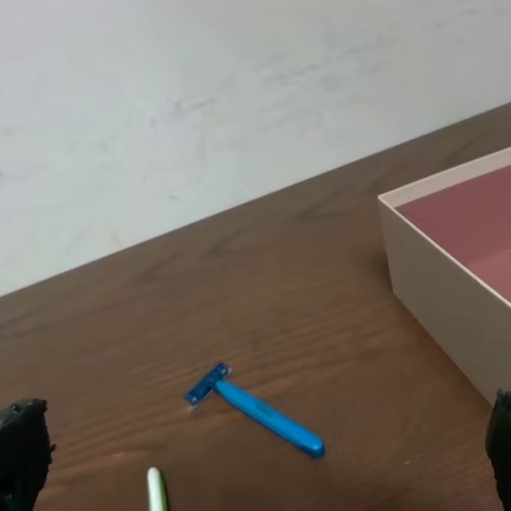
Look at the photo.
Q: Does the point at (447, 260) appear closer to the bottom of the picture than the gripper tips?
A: no
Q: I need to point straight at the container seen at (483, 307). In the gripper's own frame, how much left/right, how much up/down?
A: 0.120 m to the right, 0.059 m down
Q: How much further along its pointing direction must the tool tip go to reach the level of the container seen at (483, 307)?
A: 0.136 m
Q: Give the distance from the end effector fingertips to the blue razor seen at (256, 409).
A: 0.224 m
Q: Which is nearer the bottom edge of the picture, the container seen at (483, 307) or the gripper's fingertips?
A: the gripper's fingertips
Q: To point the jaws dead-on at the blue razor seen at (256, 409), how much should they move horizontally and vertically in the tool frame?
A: 0.001 m to the left, 0.155 m down
